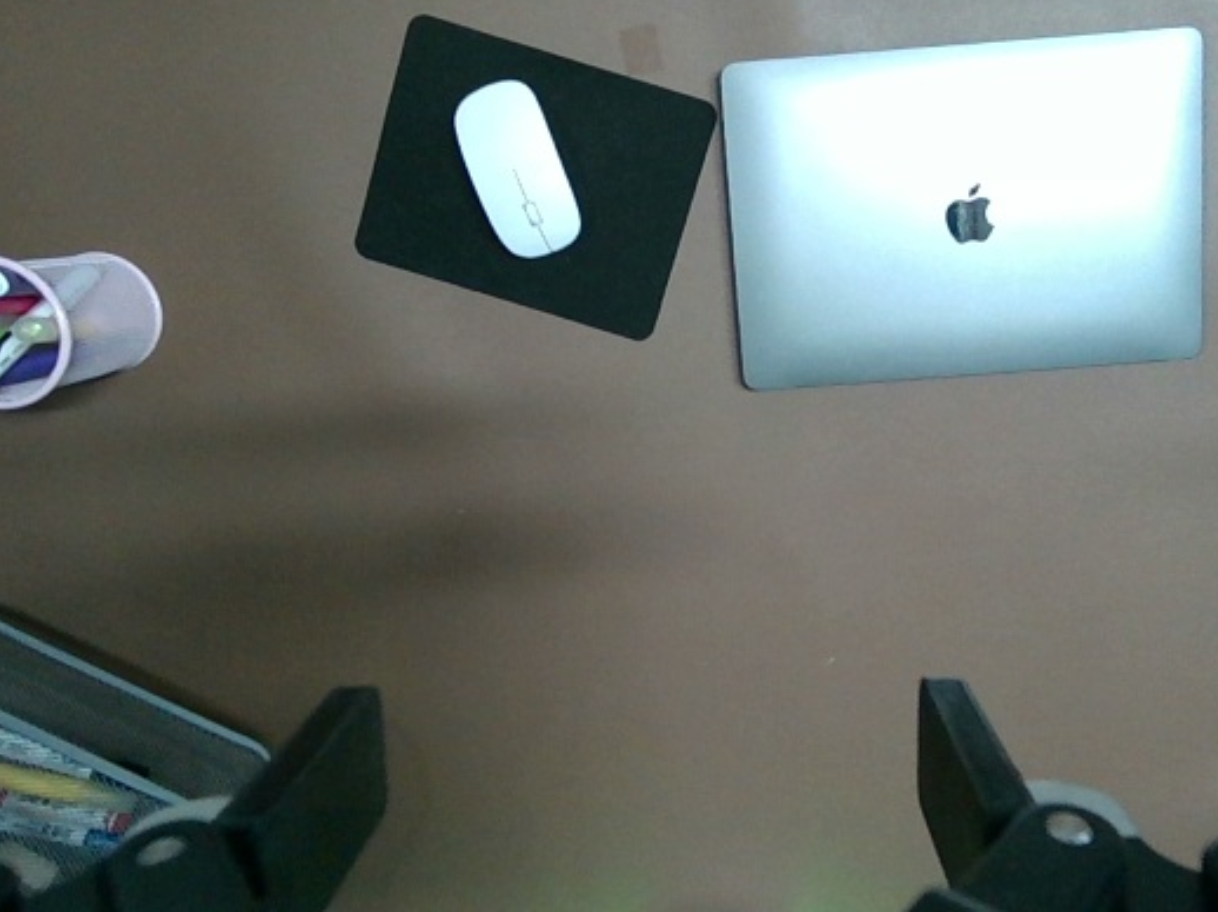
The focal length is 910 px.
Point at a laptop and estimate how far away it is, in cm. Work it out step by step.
Position in the image: (953, 208)
Opposite edges: (733, 227), (1202, 192)
Apparent size = √((1202 − 733)² + (227 − 192)²) = 470 px
True size ≈ 30.1 cm
Depth = focal length × true size ÷ apparent size = 910 × 30.1 ÷ 470 = 58.3 cm
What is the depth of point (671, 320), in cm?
60.8
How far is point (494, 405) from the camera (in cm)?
62.1
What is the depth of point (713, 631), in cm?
64.3
